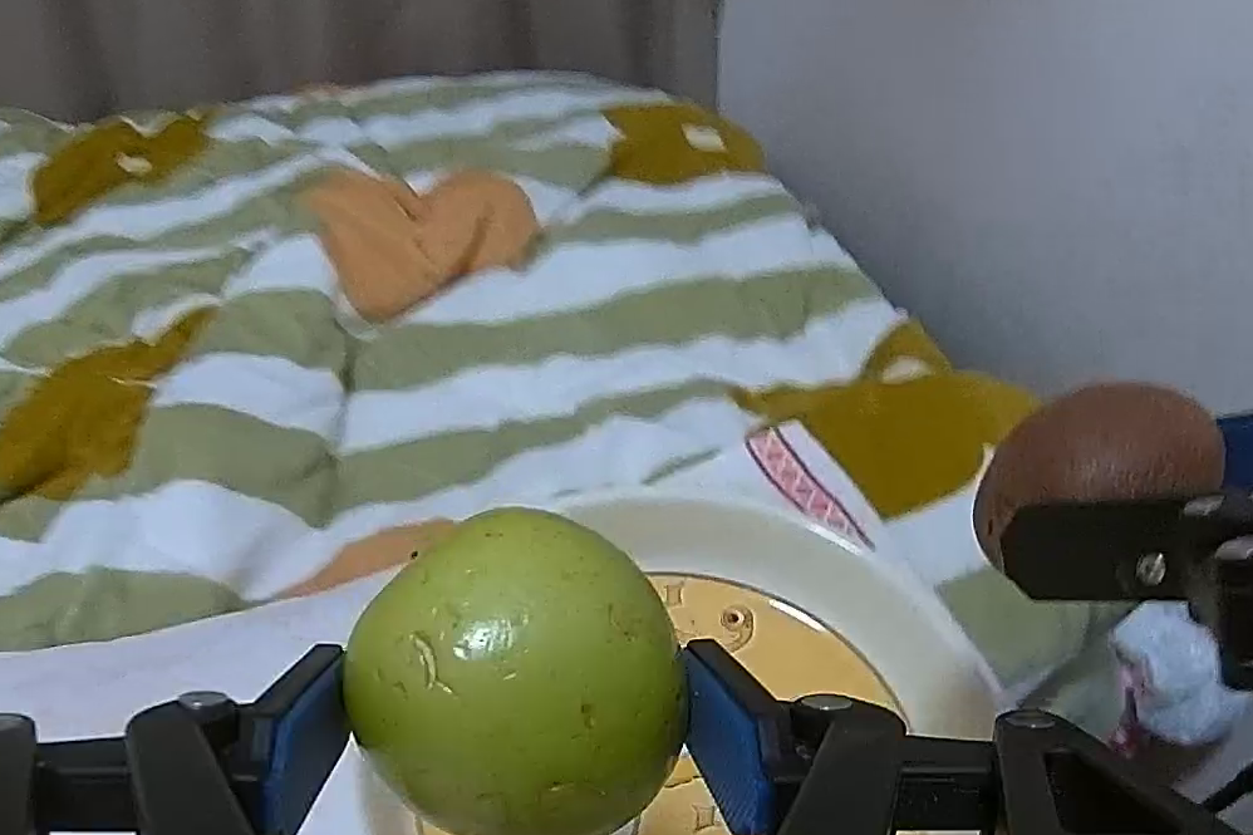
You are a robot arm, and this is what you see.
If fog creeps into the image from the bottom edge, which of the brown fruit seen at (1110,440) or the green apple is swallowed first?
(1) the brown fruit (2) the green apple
(2)
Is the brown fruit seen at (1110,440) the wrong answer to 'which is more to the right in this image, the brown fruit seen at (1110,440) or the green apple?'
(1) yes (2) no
(2)
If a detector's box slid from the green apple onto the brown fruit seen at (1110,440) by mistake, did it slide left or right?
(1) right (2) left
(1)
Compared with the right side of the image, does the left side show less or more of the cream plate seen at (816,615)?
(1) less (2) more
(1)
